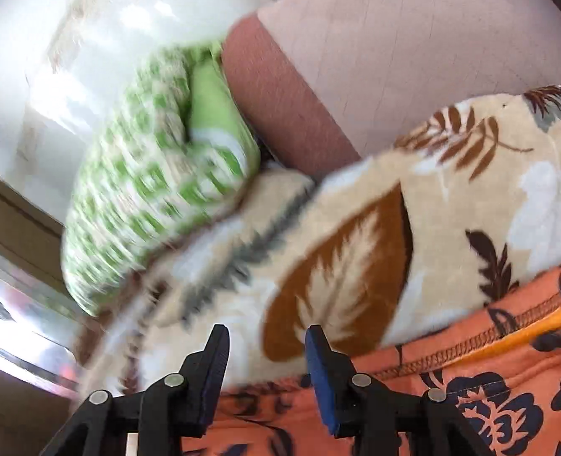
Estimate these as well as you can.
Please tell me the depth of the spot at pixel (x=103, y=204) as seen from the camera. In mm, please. 266 millimeters.
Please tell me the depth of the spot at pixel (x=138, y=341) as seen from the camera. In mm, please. 279 millimeters.
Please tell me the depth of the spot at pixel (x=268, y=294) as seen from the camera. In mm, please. 220 millimeters.
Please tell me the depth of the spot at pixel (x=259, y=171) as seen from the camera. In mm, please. 318 millimeters.
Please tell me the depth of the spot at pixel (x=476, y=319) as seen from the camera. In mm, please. 112 millimeters.
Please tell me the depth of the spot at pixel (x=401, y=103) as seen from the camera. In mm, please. 225 millimeters.
